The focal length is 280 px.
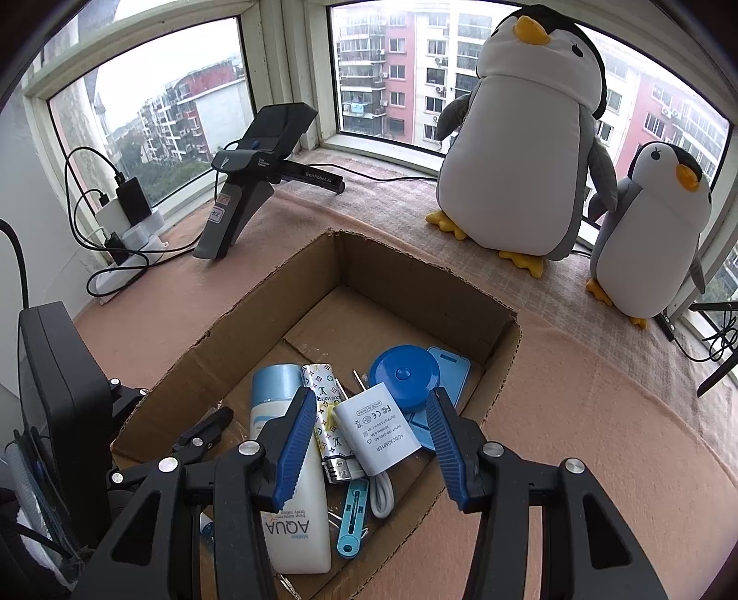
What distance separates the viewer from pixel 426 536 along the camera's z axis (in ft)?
0.488

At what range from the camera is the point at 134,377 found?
21.9 centimetres

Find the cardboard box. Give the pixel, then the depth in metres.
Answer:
[426, 288], 0.210 metres

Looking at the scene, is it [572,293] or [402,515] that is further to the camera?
[572,293]

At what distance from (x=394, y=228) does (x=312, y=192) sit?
6.10 inches

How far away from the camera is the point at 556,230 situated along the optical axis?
0.793 feet

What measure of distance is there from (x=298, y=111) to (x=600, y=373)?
432 mm

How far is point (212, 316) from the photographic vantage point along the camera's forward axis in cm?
26.0

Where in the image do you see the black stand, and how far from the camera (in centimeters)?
(266, 157), 26.1 centimeters

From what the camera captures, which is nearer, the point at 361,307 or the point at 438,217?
the point at 361,307

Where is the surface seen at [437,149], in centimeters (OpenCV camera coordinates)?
(11.3, -28.6, 40.6)

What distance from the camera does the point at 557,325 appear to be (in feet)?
0.795

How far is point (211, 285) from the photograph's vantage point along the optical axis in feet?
0.939

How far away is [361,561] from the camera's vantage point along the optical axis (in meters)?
0.116

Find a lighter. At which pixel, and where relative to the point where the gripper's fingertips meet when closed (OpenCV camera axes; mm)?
(325,416), offset (-30, 24, 43)

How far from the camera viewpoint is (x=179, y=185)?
39.1 centimetres

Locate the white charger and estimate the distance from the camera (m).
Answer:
(378, 426), 0.155 m

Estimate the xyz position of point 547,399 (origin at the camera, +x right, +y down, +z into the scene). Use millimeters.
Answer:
(149, 66, 199)

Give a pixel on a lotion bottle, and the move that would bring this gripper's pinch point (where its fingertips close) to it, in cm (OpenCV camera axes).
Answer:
[289,512], offset (-4.8, 7.4, 0.4)

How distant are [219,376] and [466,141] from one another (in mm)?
320

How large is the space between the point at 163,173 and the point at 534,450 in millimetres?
633

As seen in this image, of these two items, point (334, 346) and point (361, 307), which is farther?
point (361, 307)
